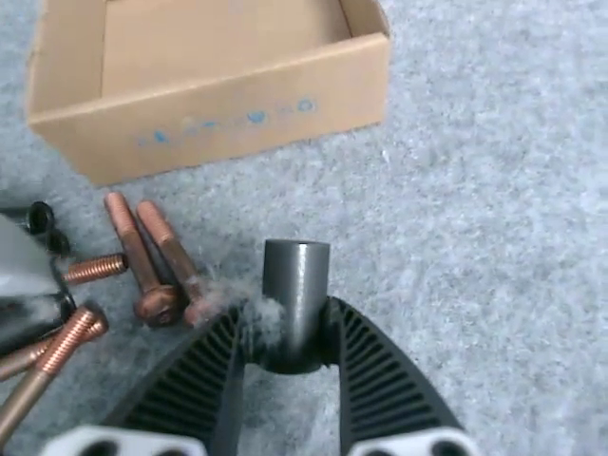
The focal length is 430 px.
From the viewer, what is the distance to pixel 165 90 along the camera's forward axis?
174 mm

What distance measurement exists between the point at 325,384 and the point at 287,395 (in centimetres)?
1.5

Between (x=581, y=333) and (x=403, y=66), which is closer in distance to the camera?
(x=581, y=333)

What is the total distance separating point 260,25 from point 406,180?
135 mm

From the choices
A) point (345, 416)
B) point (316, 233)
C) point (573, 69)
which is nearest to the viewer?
point (345, 416)

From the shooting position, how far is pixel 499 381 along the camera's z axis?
16.1 cm

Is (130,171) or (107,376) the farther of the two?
(130,171)

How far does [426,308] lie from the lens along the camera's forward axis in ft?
0.575

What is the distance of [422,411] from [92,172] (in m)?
0.189

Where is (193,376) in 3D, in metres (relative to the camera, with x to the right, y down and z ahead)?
(-0.026, 0.032, 0.092)

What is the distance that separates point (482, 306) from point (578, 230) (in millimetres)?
55

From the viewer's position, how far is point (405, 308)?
0.578 feet

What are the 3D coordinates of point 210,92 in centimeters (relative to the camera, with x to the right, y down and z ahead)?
(-4.4, -5.6, 17.8)

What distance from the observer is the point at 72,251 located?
20.6 centimetres

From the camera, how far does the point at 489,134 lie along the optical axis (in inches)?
8.21

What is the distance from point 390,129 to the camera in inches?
8.52

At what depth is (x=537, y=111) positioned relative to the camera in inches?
8.32

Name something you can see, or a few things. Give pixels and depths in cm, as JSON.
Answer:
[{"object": "grey carpeted desk", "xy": [494, 190], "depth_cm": 19.5}, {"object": "dark sleeve", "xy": [296, 271], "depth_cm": 12.0}]
